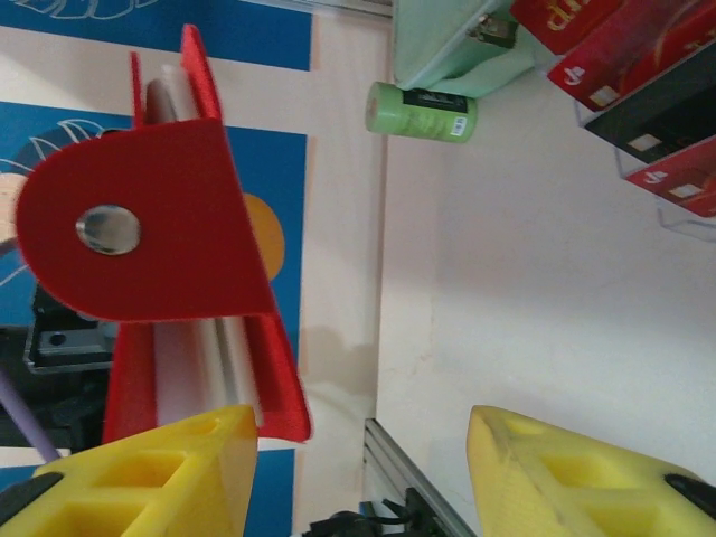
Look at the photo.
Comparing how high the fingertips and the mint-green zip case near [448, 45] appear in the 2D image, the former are lower.
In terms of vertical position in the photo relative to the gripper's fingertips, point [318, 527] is further down.
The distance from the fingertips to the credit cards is 19.1 cm.
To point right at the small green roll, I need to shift 6.2 cm to the right and 1.5 cm up.
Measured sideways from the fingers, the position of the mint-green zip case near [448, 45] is 6.5 cm to the right.
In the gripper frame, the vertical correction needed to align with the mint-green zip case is 7.5 cm up.
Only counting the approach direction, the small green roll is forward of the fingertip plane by 39.2 cm.
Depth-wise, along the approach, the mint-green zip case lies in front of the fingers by 29.9 cm.
